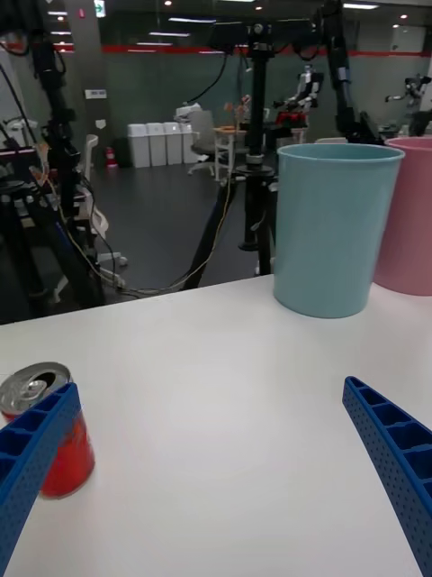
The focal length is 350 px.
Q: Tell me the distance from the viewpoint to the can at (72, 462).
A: 27.6 centimeters
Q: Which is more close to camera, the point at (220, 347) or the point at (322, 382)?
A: The point at (322, 382)
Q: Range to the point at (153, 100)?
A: 617.5 centimeters
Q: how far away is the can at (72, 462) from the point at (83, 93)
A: 654.9 centimeters
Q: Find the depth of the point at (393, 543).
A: 24.9 centimeters
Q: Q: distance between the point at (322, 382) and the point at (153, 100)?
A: 683.4 centimeters
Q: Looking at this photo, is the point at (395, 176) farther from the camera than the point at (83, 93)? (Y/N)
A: N
